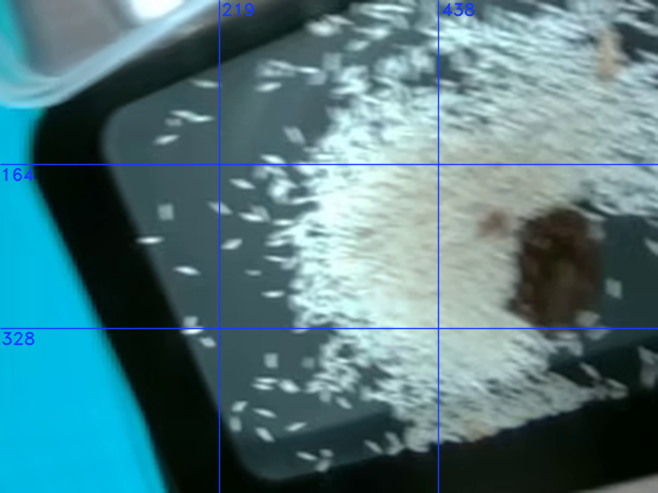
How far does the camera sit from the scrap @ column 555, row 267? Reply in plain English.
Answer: The scrap @ column 555, row 267 sits 26.7 centimetres from the camera.
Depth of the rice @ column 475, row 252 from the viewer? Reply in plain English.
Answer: As far as I can tell, the rice @ column 475, row 252 is 28.7 centimetres from the camera.
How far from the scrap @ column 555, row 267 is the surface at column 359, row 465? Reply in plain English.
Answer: In the real scene, the surface at column 359, row 465 and the scrap @ column 555, row 267 are separated by 11.6 centimetres, point to point.
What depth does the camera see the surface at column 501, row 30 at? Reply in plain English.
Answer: The range from the camera to the surface at column 501, row 30 is 26.7 centimetres.
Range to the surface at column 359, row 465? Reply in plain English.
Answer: Along the camera's viewing axis, the surface at column 359, row 465 is 32.1 centimetres out.
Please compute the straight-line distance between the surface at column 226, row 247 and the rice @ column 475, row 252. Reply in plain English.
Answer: distance from the surface at column 226, row 247 to the rice @ column 475, row 252 is roughly 9.4 centimetres
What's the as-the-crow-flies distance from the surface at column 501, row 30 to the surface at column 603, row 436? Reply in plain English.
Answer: The distance separating the surface at column 501, row 30 and the surface at column 603, row 436 is roughly 14.8 centimetres.
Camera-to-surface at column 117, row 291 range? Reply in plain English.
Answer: The camera is separated from the surface at column 117, row 291 by 29.4 centimetres.
